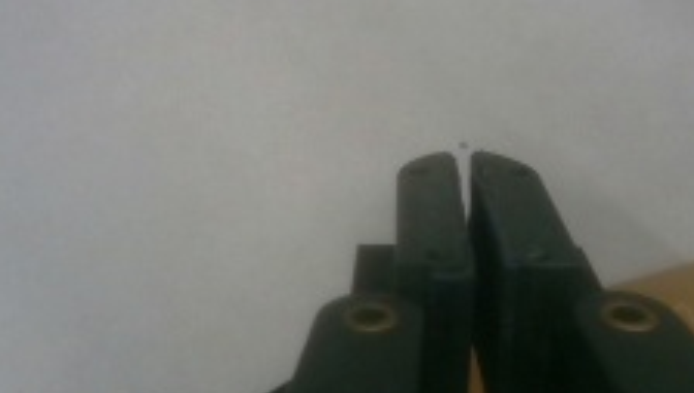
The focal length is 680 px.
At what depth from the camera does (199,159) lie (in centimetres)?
13.7

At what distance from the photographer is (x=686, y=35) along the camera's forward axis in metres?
0.13

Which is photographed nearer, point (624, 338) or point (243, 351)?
point (624, 338)

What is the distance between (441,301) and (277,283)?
0.06 m

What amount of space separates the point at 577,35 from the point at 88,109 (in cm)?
10.3

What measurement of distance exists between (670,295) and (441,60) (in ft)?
0.21

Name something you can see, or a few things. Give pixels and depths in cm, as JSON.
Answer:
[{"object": "table", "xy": [131, 100], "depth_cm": 14.4}]

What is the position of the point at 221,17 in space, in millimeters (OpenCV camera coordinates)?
(-27, -39, 148)

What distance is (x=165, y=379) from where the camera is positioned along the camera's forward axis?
0.404ft

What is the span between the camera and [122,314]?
0.422 ft

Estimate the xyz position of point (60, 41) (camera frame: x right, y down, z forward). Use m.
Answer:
(-0.063, -0.035, 0.153)

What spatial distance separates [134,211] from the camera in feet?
0.44

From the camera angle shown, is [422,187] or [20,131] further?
[20,131]

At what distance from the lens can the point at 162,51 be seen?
0.15m

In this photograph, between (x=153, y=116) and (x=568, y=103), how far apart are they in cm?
8.4

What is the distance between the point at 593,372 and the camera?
6.2 cm

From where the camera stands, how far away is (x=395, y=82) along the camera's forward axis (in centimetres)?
13.5
